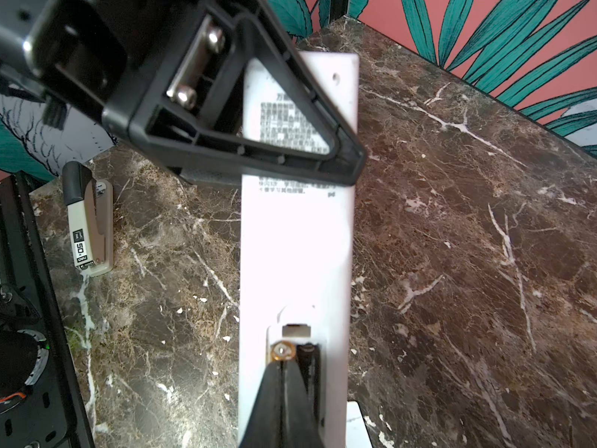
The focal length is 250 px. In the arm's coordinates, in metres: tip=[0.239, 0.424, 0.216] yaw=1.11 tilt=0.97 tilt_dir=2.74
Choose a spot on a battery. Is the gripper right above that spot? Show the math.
Battery: at (283, 351)
Going straight down, the gripper lands at: (293, 378)
Offset right in the picture ~ 0.003 m
Offset up in the picture ~ 0.007 m
Picture right, in the arm's axes = (cos(yaw), sin(yaw)) = (cos(1.11), sin(1.11)) = (0.445, 0.896)
Picture up, in the arm's axes = (-sin(yaw), cos(yaw)) = (-0.896, 0.445)
Move = offset right * picture right + offset up * picture up = 0.003 * (0.445, 0.896) + 0.007 * (-0.896, 0.445) = (-0.005, 0.006) m
New position = tip + move = (0.239, 0.424) + (-0.005, 0.006) = (0.234, 0.430) m
Length of the move = sqrt((-0.005)**2 + 0.006**2) = 0.008 m
Lined up (within 0.02 m)? 0.008 < 0.02, so yes
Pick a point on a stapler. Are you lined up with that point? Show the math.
Stapler: at (90, 229)
Going straight down, the gripper lands at: (293, 378)
Offset right in the picture ~ -0.262 m
Offset up in the picture ~ 0.164 m
Picture right, in the arm's axes = (cos(yaw), sin(yaw)) = (cos(1.11), sin(1.11)) = (0.445, 0.896)
Picture up, in the arm's axes = (-sin(yaw), cos(yaw)) = (-0.896, 0.445)
Move = offset right * picture right + offset up * picture up = -0.262 * (0.445, 0.896) + 0.164 * (-0.896, 0.445) = (-0.264, -0.162) m
New position = tip + move = (0.239, 0.424) + (-0.264, -0.162) = (-0.025, 0.262) m
Length of the move = sqrt((-0.264)**2 + (-0.162)**2) = 0.310 m
Lined up (within 0.02 m)? 0.310 >= 0.02, so no
